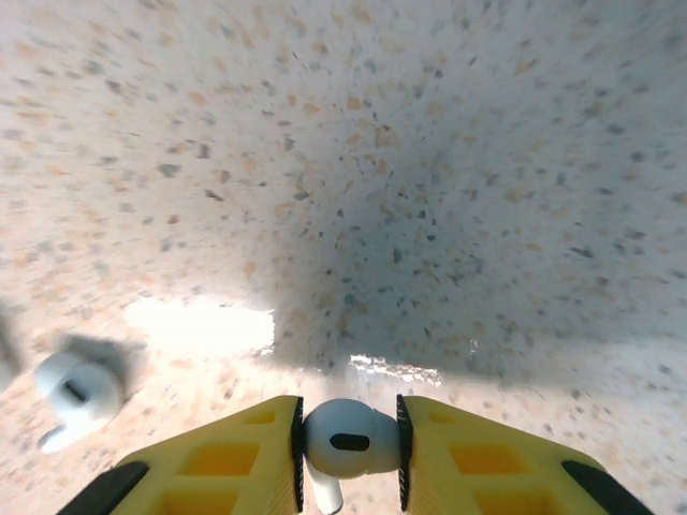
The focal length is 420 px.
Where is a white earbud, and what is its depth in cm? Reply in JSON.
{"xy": [84, 394], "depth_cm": 10.5}
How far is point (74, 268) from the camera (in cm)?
10.7
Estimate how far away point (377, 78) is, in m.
0.088
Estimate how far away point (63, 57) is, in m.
0.092
